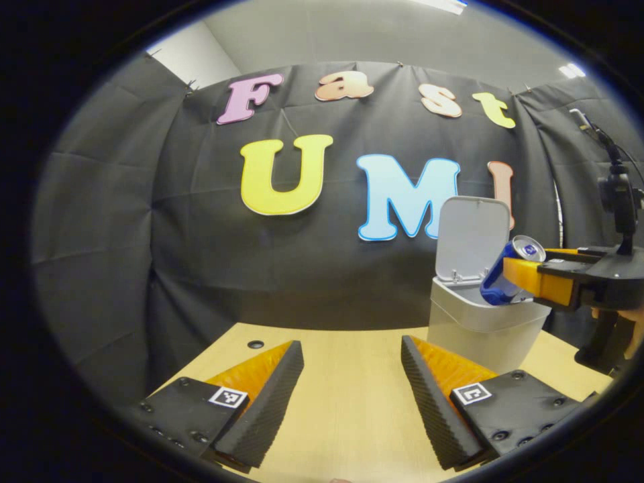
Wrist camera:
Depth ordering question: the spot at (x=324, y=225) in front of the light grey bin seen at (x=483, y=329) relative to the camera? (Y/N)

N

Estimate the distance between the camera and the spot at (x=278, y=272). In mm, please.

I'd say 742 millimeters.

In terms of depth, which comes first from the camera: the spot at (x=227, y=356) or the spot at (x=429, y=299)?

Looks like the spot at (x=227, y=356).

